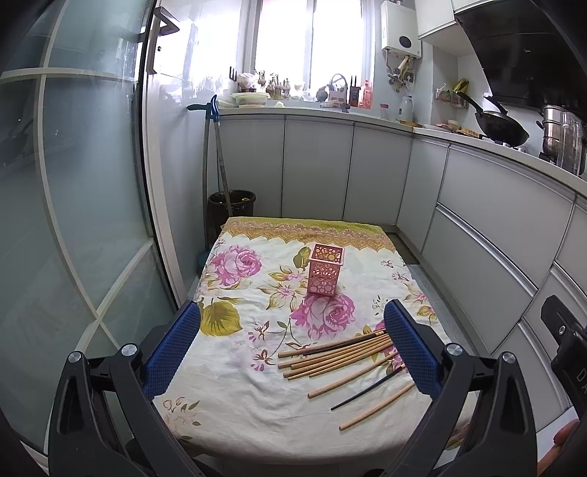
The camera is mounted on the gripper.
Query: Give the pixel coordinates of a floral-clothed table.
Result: column 235, row 404
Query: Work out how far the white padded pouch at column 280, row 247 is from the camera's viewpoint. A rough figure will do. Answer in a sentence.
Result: I don't see a white padded pouch.
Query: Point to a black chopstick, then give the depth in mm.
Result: column 367, row 390, 313 mm
